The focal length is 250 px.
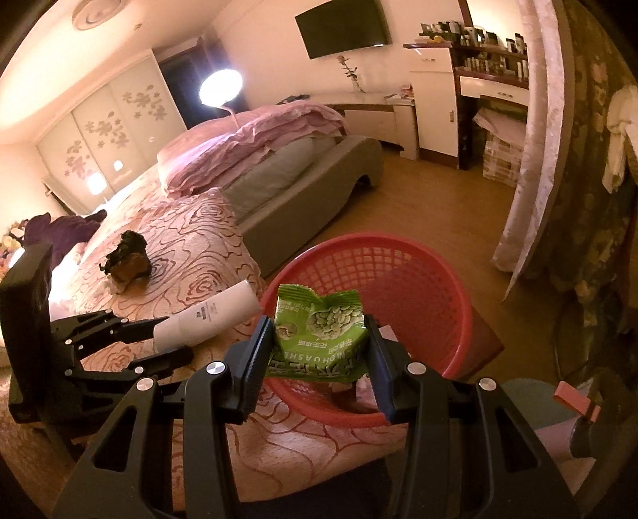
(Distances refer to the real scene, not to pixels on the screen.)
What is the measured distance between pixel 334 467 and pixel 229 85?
1311 millimetres

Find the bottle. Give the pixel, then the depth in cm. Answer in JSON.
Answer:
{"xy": [207, 317], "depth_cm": 17.7}

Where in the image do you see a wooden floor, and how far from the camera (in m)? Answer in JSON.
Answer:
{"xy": [431, 200], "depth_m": 1.136}

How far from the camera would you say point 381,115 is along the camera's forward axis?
1391mm

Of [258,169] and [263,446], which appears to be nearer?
[263,446]

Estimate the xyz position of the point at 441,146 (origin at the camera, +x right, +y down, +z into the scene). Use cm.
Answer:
(76.8, -71.6, 125.0)

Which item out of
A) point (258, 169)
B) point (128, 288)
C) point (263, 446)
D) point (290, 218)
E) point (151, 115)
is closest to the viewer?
point (263, 446)

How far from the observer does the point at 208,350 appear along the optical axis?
17.3 centimetres

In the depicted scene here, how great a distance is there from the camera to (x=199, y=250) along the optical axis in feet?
0.89

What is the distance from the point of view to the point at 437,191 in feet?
3.85

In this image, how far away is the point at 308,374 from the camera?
10.3cm

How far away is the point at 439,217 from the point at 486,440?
45.77 inches

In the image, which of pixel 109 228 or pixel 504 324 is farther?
pixel 109 228

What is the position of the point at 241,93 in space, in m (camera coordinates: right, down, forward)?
(-1.201, -2.736, 3.138)

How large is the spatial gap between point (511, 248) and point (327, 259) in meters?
0.70

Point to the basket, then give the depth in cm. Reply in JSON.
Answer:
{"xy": [431, 280], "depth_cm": 24.0}

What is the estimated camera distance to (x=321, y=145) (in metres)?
1.10

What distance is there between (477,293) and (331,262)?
0.70 meters

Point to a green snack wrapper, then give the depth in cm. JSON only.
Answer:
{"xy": [319, 331], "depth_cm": 11.1}

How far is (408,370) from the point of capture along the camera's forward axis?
0.243 ft

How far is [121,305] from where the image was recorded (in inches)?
9.76
